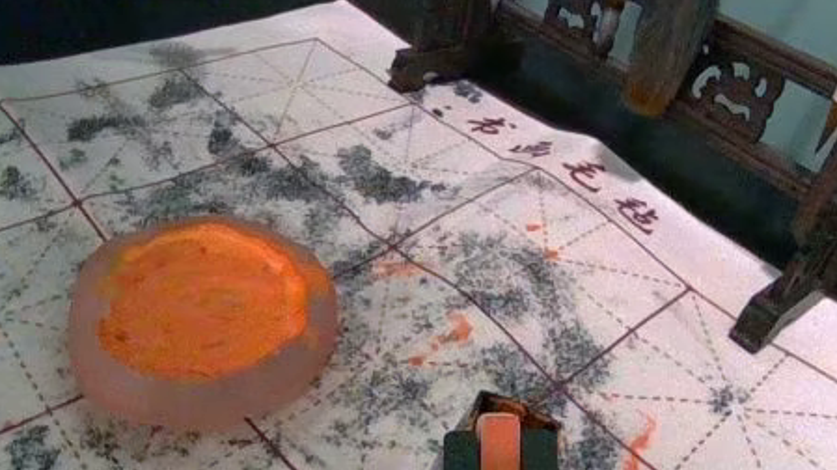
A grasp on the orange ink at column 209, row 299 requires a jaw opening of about 7.3 cm.
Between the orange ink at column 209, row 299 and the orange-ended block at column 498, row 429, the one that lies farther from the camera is the orange ink.
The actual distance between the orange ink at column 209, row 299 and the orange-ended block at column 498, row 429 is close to 15.4 cm.
